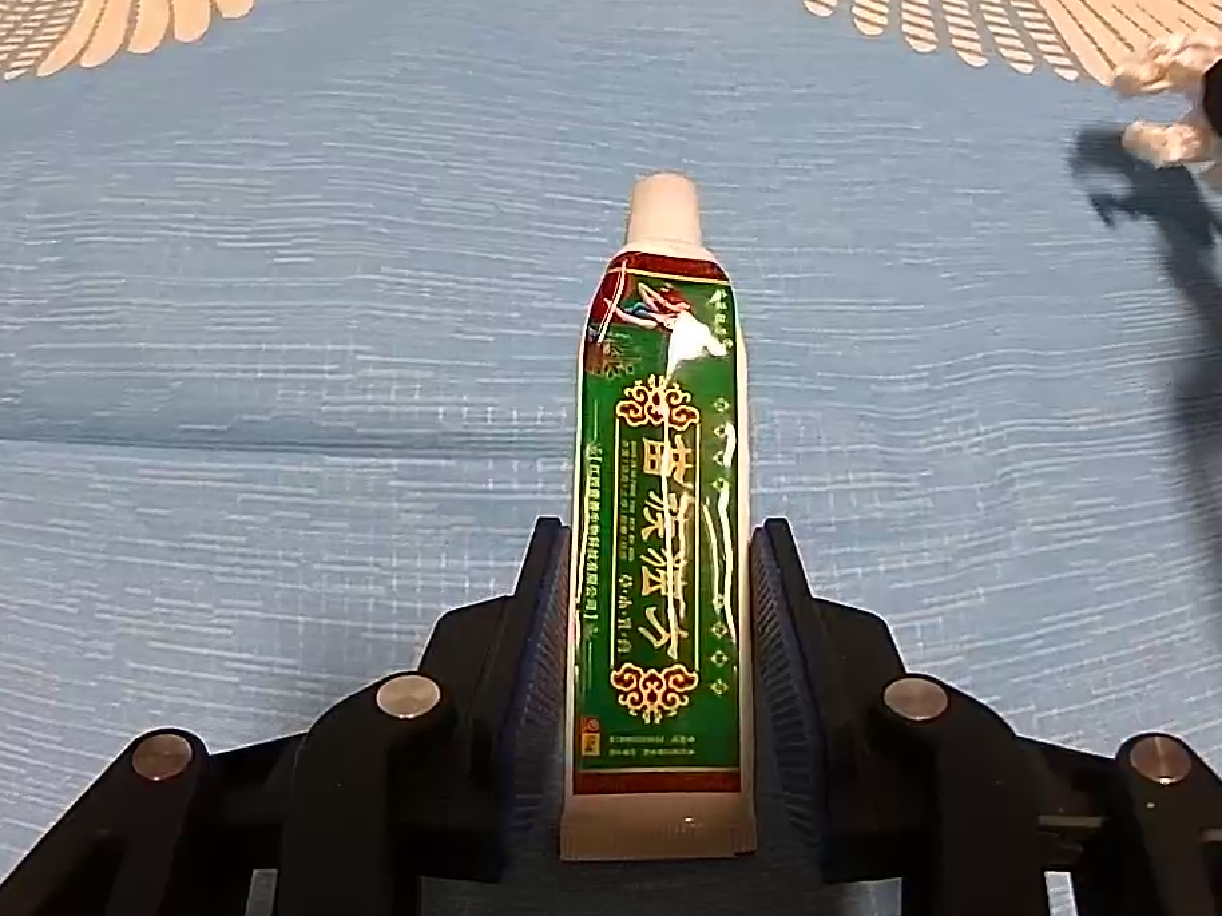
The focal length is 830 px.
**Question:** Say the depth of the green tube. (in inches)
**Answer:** Relative to the camera, the green tube sits at a depth of 5 inches.

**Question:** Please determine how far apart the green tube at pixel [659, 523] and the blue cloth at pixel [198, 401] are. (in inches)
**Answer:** Measured point to point, the green tube and the blue cloth are 3 inches apart.

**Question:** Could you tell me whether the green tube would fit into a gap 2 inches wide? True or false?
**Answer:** True

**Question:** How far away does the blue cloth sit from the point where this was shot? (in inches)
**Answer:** The range from the camera to the blue cloth is 5 inches.

